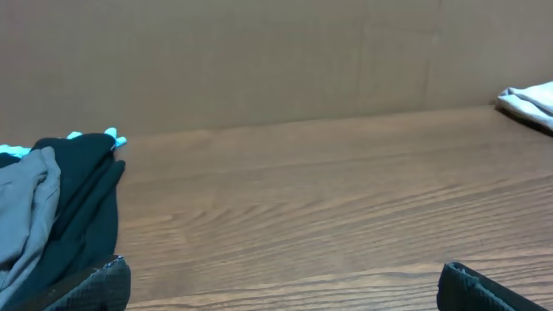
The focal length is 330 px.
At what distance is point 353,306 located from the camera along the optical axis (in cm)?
27.0

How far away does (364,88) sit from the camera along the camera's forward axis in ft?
2.051

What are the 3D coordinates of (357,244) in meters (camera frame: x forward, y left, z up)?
(0.333, -0.084, -0.093)

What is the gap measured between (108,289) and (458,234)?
0.350 m

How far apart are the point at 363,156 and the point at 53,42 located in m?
0.513

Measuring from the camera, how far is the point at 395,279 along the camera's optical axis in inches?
11.45

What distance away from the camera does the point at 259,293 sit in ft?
0.940

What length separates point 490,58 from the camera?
636mm

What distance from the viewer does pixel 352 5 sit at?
55.0cm

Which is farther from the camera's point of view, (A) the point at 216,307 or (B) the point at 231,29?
(B) the point at 231,29

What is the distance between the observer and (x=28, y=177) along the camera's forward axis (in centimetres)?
39.9

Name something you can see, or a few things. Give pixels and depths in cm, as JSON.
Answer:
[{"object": "brown cardboard wall", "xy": [266, 49], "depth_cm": 56.5}]

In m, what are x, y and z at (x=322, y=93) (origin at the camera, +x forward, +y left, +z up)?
(0.619, -0.088, 0.118)

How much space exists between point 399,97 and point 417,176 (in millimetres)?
257

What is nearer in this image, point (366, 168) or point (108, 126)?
point (366, 168)

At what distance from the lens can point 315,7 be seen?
21.38 inches

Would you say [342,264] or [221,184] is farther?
[221,184]

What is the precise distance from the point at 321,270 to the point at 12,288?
10.13 inches
